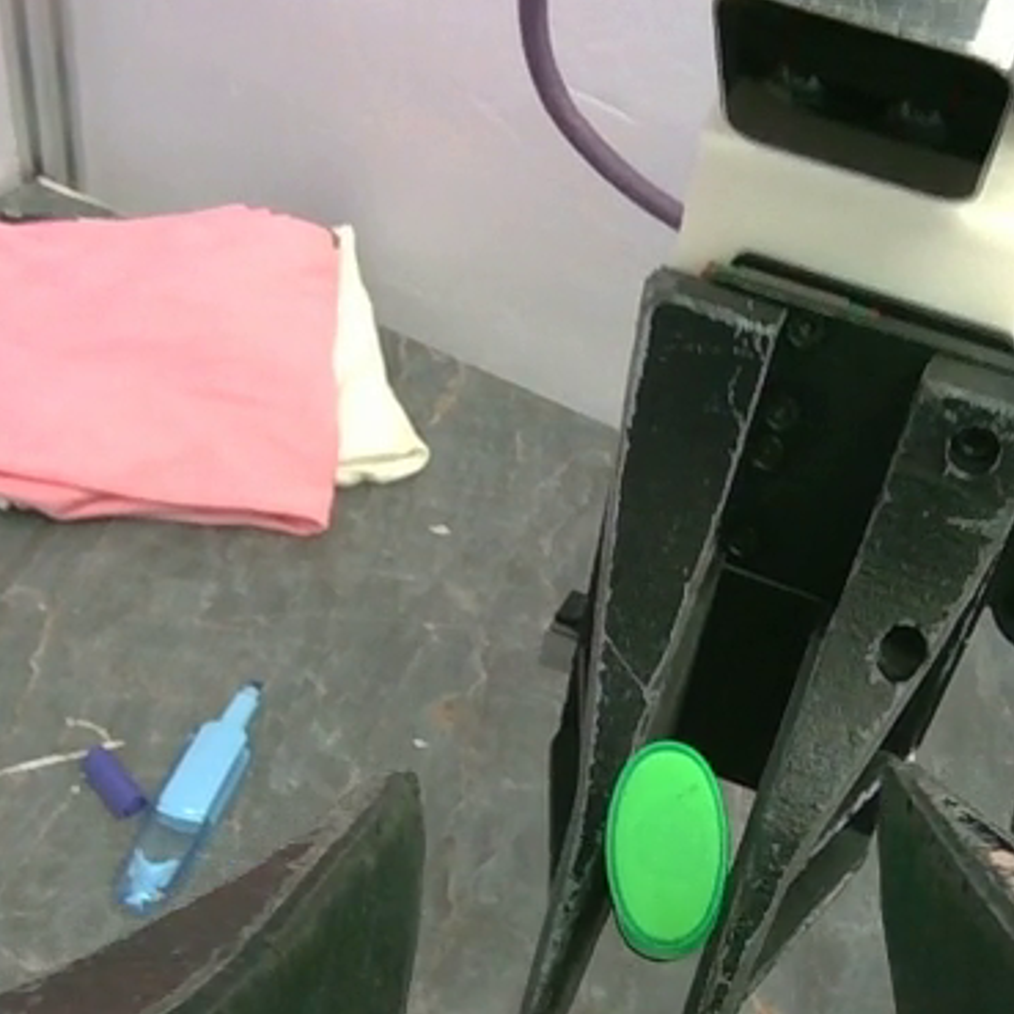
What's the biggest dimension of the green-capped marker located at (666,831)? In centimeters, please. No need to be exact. About 3 cm
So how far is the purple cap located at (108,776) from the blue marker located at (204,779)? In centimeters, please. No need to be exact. About 4 cm
